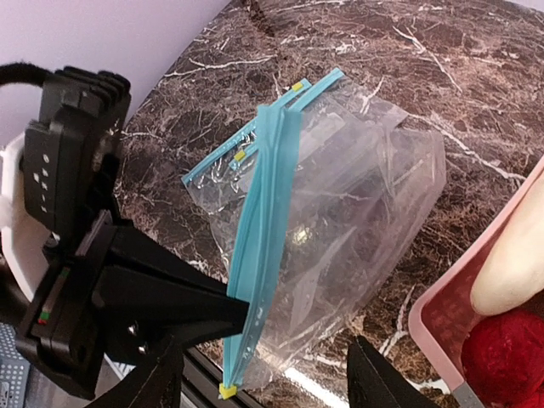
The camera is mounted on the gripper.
Camera-to-pixel x=233, y=37 range? (in inches) Format: JSON
=> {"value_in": 21.1}
Please compare pixel x=258, y=56 and pixel x=72, y=385 and say which is nearer to the camera. Format: JSON
=> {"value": "pixel x=72, y=385"}
Given 9.1 inches, is pixel x=59, y=11 nearer the camera than that? Format: JSON
=> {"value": false}
the depth at pixel x=21, y=130? (in inches) Format: JSON
=> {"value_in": 17.1}
Which is further into the scene, pixel x=19, y=179 or pixel x=121, y=268? Format: JSON
=> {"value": "pixel x=121, y=268"}
